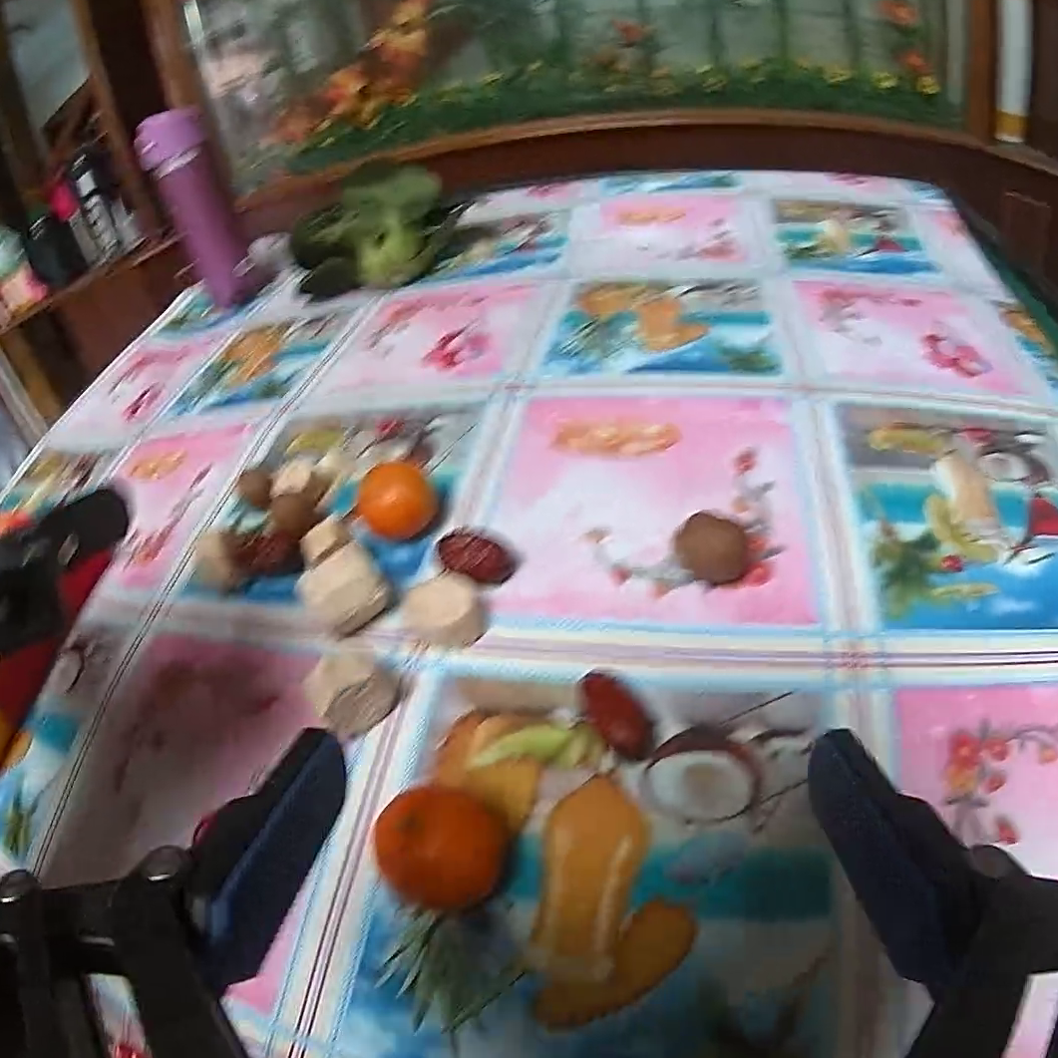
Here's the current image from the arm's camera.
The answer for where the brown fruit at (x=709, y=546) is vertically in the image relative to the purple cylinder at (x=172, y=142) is down.
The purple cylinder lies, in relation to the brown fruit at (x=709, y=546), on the left side of it in the image.
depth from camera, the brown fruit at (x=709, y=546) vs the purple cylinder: closer
